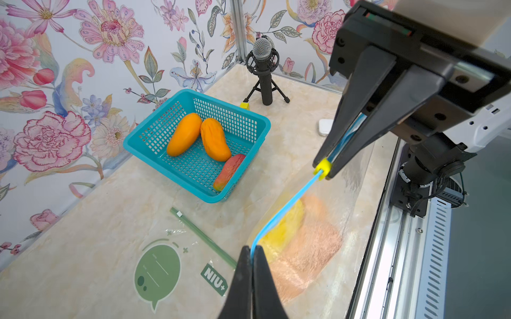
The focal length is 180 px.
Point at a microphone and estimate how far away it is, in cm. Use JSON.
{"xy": [263, 53], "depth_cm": 48.9}
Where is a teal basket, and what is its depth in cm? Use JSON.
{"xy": [192, 168], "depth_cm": 53.9}
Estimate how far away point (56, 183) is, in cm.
48.2
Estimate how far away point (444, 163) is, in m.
0.345
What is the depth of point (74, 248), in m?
0.446
